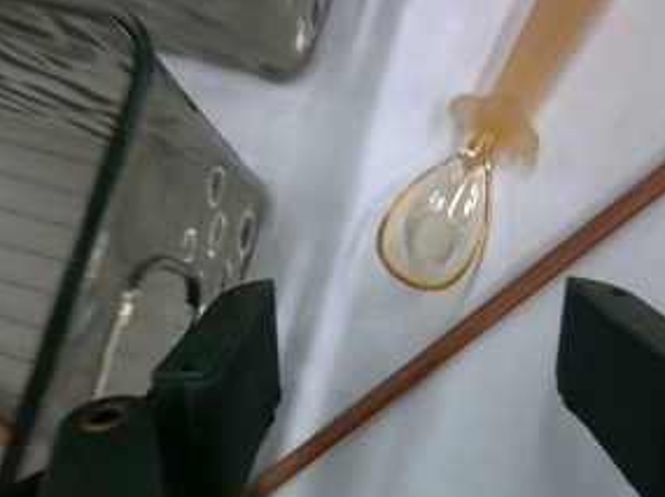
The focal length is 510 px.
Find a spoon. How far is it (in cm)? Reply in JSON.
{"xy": [432, 225], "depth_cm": 15.0}
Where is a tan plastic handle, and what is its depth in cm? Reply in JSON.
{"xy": [491, 113], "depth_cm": 14.1}
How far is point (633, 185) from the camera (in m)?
0.15
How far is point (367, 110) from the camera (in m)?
0.15
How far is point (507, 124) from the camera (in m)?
0.14
